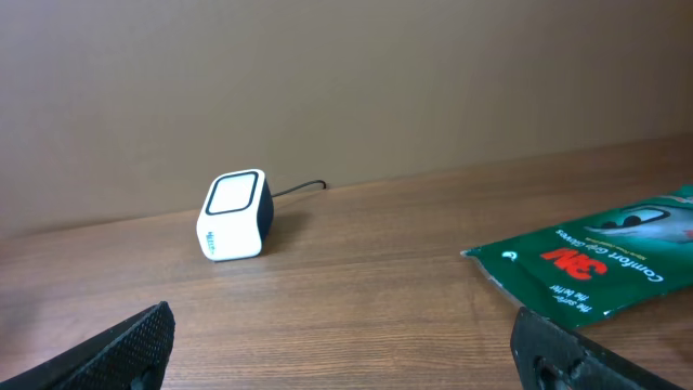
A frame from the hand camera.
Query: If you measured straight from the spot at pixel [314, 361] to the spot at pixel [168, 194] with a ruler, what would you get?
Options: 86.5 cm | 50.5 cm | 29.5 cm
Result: 50.5 cm
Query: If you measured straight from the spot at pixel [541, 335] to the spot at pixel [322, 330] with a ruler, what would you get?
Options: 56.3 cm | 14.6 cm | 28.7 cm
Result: 28.7 cm
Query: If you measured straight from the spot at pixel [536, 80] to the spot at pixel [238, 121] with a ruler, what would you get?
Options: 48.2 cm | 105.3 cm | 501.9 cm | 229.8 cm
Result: 48.2 cm
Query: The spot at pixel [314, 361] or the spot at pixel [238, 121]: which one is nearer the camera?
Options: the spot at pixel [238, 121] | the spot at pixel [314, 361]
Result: the spot at pixel [314, 361]
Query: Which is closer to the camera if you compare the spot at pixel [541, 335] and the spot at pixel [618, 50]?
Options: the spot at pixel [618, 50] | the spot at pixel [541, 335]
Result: the spot at pixel [541, 335]
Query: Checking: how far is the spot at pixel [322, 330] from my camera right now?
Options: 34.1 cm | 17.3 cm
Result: 34.1 cm
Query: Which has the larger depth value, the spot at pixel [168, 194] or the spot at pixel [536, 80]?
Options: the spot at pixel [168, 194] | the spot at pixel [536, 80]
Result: the spot at pixel [168, 194]
